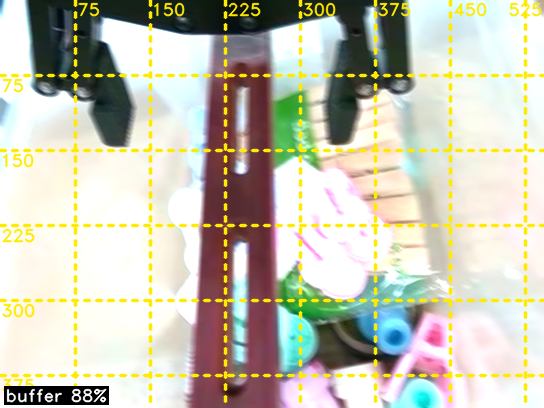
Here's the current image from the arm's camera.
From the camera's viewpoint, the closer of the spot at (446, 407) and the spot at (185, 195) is the spot at (446, 407).
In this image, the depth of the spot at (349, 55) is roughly 14 centimetres.
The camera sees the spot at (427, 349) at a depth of 23 centimetres.
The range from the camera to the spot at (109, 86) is 15 centimetres.
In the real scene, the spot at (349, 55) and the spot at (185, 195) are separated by 15 centimetres, point to point.
